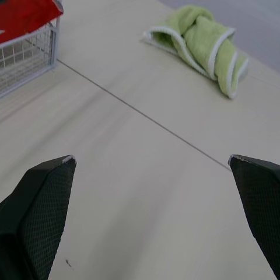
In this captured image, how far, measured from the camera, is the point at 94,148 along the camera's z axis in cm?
25.4

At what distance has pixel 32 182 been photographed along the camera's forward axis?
0.224ft

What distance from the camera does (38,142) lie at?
0.775ft

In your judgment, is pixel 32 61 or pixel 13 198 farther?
pixel 32 61

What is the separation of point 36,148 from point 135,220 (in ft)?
0.404

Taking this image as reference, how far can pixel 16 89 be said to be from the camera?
10.63 inches

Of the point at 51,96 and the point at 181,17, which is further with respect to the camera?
the point at 181,17

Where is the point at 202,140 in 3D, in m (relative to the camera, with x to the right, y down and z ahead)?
(0.088, 0.001, 0.319)

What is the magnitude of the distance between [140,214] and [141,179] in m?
0.039

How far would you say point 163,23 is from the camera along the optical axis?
42.9 cm

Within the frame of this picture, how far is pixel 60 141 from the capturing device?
9.67 inches

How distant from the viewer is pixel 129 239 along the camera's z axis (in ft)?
0.669

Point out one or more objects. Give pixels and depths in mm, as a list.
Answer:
- green towel [199, 44]: 395 mm

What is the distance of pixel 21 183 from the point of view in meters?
0.068

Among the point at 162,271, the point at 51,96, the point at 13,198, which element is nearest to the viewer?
the point at 13,198

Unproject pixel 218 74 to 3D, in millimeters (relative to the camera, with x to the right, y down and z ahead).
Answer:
(135, -112, 392)

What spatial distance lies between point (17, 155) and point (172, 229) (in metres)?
0.168

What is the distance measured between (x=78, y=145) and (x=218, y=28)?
0.330 metres
